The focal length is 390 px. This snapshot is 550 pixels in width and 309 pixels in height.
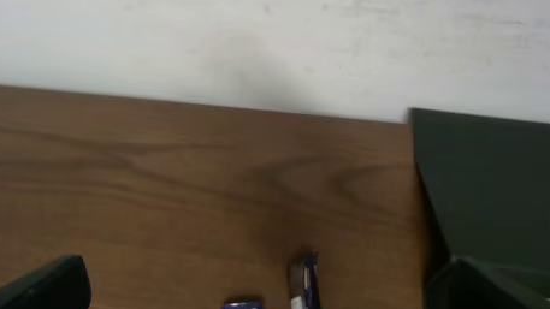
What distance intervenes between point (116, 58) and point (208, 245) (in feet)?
0.961

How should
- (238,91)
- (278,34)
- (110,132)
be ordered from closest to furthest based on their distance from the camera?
1. (278,34)
2. (110,132)
3. (238,91)

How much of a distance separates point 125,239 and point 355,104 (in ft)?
1.131

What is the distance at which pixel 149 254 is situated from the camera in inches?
16.70

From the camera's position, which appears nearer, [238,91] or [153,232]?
[153,232]

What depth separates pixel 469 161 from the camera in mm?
482

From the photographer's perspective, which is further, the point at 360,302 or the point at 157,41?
the point at 157,41

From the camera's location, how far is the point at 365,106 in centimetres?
55.0

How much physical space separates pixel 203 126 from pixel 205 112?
0.083 ft

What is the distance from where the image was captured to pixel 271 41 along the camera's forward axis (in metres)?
0.480

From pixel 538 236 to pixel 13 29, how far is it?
0.662m

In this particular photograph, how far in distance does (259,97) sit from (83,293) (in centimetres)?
47.9

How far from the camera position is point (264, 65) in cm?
51.1

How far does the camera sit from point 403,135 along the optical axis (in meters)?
0.517

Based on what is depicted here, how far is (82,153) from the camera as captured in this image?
19.58 inches

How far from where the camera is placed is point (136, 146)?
504 mm

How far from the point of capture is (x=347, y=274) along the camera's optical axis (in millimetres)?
415

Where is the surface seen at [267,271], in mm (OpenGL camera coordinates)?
(-8, -122, -416)

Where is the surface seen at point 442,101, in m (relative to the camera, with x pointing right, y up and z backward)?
(0.225, 0.072, -0.528)

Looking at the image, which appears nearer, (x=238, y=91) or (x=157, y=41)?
(x=157, y=41)

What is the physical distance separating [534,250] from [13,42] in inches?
26.26

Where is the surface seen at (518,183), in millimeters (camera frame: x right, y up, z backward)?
(278, -33, -453)

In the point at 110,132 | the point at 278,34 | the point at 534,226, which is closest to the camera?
the point at 534,226
